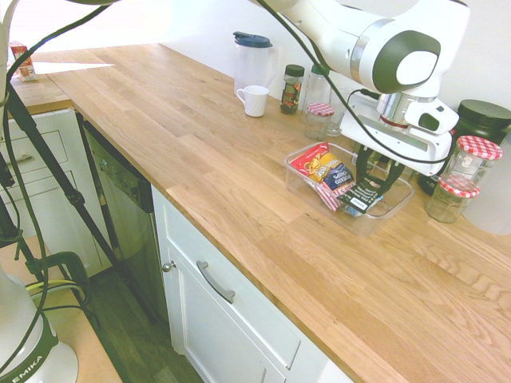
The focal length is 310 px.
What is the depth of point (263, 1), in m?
0.314
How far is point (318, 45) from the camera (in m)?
0.490
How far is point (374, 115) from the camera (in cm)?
56.5
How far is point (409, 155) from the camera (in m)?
0.545
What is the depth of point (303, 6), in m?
0.422
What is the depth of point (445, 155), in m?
0.504
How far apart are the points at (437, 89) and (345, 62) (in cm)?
15.4
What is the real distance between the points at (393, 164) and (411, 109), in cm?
11.9
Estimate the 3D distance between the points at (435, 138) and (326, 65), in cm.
21.1
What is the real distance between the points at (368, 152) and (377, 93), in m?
0.110
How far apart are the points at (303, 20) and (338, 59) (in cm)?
8.0
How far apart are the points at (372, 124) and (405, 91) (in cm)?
9.5
